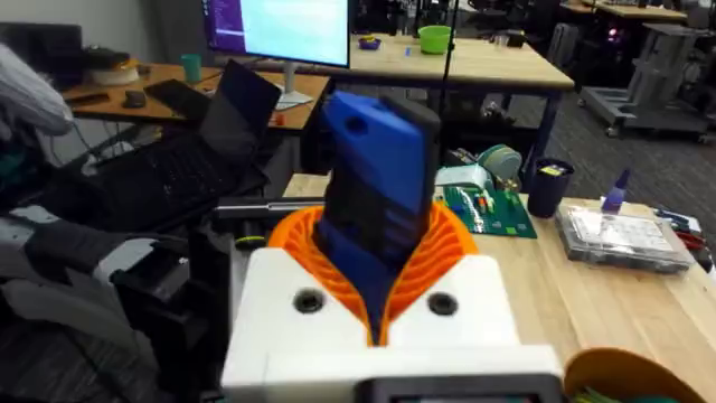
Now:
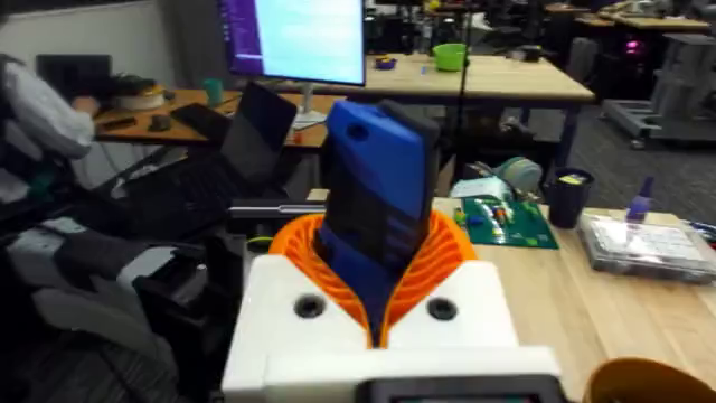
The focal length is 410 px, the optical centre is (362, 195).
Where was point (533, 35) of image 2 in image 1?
[516, 19]
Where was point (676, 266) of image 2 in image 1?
[647, 257]
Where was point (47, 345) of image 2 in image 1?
[17, 326]
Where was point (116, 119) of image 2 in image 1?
[88, 94]
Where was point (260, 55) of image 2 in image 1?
[241, 31]
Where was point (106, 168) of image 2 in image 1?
[77, 144]
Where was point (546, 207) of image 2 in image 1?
[525, 196]
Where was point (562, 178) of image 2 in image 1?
[543, 169]
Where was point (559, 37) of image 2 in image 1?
[543, 22]
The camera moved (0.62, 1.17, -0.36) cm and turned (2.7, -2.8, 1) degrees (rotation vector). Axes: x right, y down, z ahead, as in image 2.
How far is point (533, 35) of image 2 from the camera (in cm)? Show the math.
In image 1: (516, 19)
Lens distortion: small
With the camera's turn undone = (516, 19) rotated by (-2.7, 2.8, -1) degrees = (533, 35)
Shift in x = 533 − 533 = 0 px, too small to triangulate
Estimated depth ≈ 679.1 cm
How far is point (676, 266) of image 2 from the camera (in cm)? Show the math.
In image 1: (647, 257)
Lens distortion: small
With the camera's turn undone = (647, 257) rotated by (-2.7, 2.8, -1) degrees = (682, 274)
Shift in y = 274 − 266 = 8 px, too small to triangulate
Estimated depth ≈ 67.1 cm
